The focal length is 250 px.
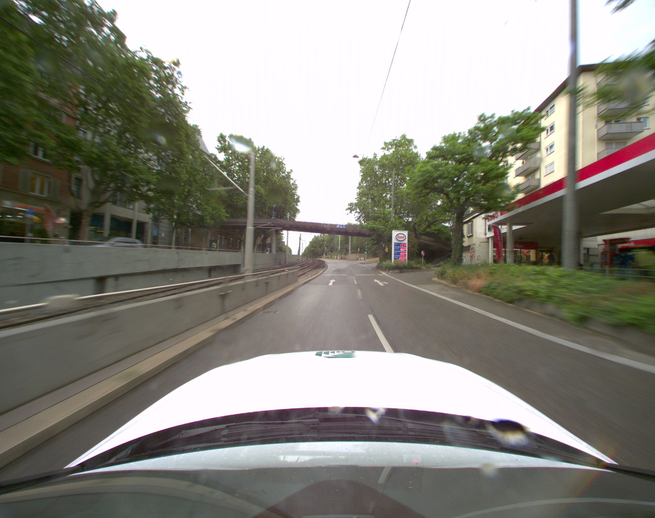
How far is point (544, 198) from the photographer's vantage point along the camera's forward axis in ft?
49.0

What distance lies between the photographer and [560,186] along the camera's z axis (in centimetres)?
1362

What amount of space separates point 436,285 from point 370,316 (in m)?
9.22

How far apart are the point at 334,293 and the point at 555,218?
2056 cm

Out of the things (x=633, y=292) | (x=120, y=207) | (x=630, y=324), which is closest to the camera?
(x=630, y=324)

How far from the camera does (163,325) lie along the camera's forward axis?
417 centimetres

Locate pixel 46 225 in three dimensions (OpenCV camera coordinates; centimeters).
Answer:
(-2725, -296, 2334)

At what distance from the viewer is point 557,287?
6666 millimetres

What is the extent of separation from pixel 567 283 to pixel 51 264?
17652 millimetres

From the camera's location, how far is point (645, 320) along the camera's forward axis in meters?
4.22

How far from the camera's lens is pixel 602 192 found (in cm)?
1346

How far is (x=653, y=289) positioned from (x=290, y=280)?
41.3 feet

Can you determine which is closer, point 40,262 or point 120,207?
point 40,262

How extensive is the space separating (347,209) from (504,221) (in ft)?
78.4

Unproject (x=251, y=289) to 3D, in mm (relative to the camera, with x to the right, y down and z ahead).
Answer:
(-2643, 1048, 8052)

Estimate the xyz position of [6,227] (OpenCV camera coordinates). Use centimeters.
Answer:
(-3326, -303, 2502)

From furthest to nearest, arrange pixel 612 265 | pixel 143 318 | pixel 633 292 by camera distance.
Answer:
pixel 612 265 > pixel 633 292 > pixel 143 318

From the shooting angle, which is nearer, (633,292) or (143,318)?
(143,318)

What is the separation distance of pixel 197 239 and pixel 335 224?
102ft

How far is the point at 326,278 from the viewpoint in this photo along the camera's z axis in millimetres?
20286

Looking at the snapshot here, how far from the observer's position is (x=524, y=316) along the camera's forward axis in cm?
660

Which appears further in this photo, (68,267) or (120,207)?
(120,207)

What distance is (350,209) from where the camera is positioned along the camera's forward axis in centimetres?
4026
